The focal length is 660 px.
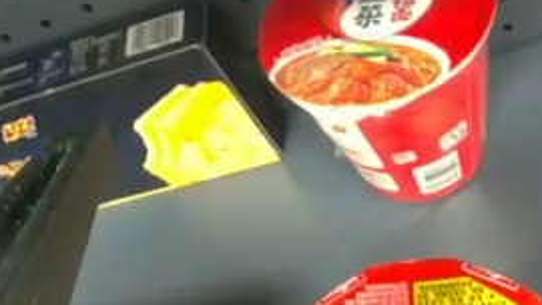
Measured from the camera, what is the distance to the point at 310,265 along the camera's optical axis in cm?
34.1

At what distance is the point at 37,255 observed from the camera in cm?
9.4

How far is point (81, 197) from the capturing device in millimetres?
113

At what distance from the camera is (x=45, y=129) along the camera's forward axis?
0.352 meters

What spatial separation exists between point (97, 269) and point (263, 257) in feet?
0.353

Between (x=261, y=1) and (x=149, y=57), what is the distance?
65 millimetres

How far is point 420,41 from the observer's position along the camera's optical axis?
256mm

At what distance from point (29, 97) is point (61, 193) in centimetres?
24.7

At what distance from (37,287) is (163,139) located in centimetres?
27.0

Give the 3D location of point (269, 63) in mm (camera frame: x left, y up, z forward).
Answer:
(0, 37, 279)

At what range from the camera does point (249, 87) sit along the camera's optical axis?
13.99 inches

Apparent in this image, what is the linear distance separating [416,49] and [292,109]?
155mm

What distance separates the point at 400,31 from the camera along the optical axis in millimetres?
264

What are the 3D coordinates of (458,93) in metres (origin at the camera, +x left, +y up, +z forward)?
(-0.075, 0.023, 0.258)

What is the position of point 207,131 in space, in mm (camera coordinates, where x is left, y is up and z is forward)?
(33, 11, 359)

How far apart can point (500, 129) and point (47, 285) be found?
288 mm

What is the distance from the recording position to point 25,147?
0.362 meters

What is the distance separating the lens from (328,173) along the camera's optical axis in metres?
0.368
